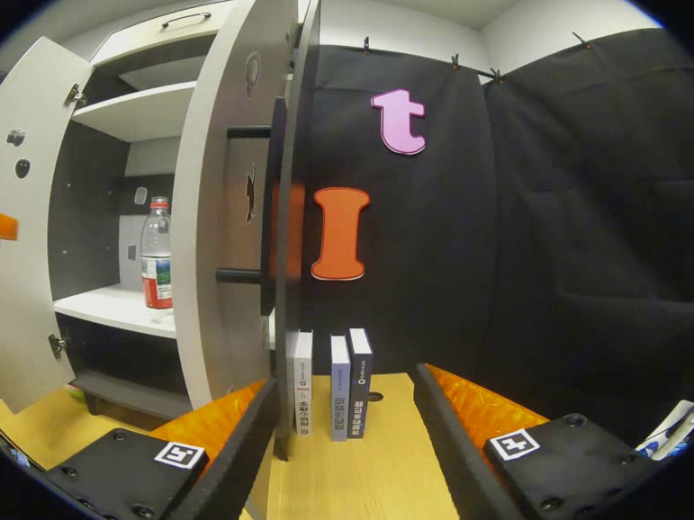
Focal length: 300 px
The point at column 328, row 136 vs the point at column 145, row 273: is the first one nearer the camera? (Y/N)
N

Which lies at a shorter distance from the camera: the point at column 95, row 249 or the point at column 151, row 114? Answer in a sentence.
Comparing how far the point at column 95, row 249 and the point at column 151, row 114 are from the camera, the nearer is the point at column 151, row 114.

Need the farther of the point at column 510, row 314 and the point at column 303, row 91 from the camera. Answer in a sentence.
Between the point at column 510, row 314 and the point at column 303, row 91, the one lying at greater depth is the point at column 510, row 314.

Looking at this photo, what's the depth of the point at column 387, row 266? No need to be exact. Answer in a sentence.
The camera sees the point at column 387, row 266 at a depth of 91 centimetres.

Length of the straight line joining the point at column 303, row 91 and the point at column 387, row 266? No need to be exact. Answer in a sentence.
As the crow flies, the point at column 303, row 91 to the point at column 387, row 266 is 65 centimetres.

